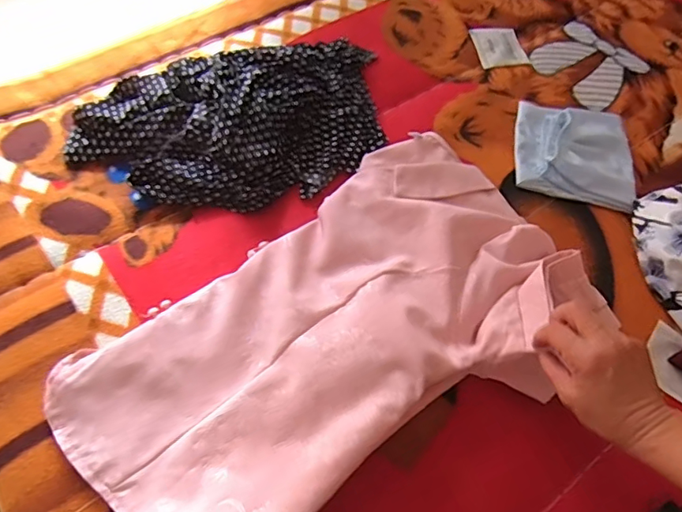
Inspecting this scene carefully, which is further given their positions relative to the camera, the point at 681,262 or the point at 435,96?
the point at 435,96

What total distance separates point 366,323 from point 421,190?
18.7 centimetres

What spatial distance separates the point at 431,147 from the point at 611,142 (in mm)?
245

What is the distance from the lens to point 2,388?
47.8 cm

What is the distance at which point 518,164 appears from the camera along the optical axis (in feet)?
2.124

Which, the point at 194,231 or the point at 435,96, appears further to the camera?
the point at 435,96

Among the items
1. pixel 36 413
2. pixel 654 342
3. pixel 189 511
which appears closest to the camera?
pixel 189 511

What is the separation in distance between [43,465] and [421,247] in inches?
16.01

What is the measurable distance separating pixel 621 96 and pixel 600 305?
0.361 m

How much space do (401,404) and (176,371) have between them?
0.695ft

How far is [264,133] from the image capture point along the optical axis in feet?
1.951

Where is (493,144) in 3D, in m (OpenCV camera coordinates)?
(0.200, -0.146, 0.670)

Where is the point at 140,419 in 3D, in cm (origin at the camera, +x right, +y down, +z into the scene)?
(-18.1, 14.7, 46.0)

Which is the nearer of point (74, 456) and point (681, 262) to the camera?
point (74, 456)

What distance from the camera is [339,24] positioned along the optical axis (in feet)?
2.478

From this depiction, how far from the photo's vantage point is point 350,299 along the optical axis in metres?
0.516

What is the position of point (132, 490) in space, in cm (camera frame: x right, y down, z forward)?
(-17.8, 19.9, 43.5)

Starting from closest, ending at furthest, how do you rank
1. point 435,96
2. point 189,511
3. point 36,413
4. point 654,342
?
point 189,511, point 36,413, point 654,342, point 435,96

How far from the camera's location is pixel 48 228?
56.3 cm

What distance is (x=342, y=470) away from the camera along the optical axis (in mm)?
414

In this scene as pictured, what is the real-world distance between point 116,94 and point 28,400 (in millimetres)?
373

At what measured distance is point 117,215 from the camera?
58.1cm

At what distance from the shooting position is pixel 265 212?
1.944 ft
